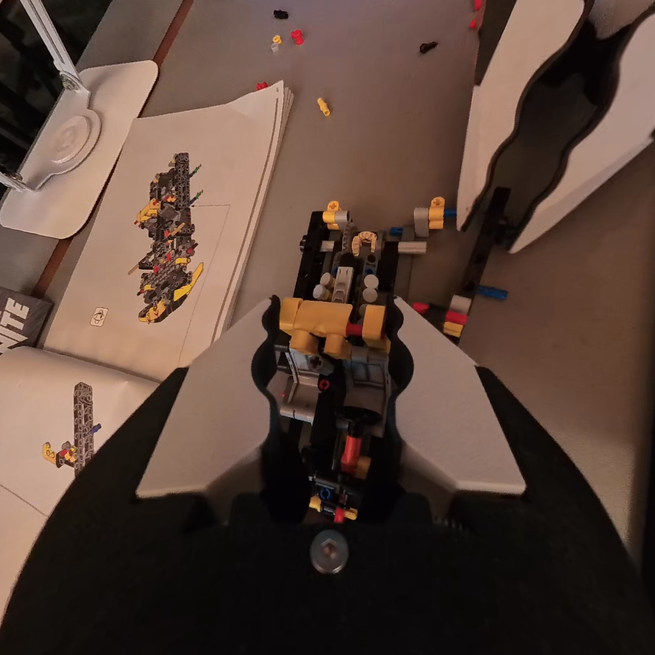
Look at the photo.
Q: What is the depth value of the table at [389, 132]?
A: roughly 231 millimeters
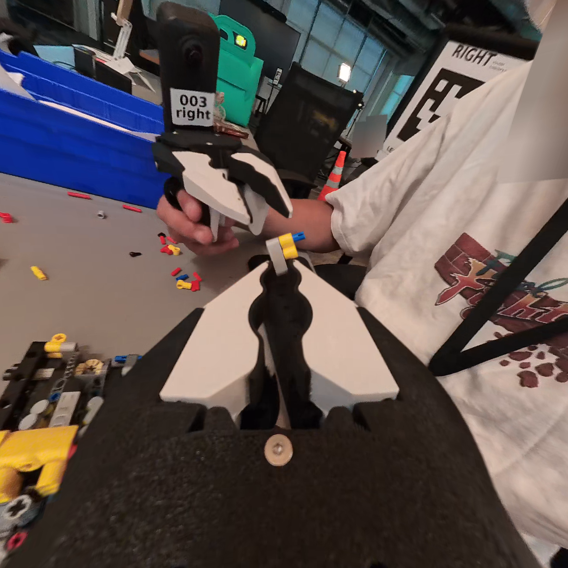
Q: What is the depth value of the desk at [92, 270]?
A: roughly 254 millimeters
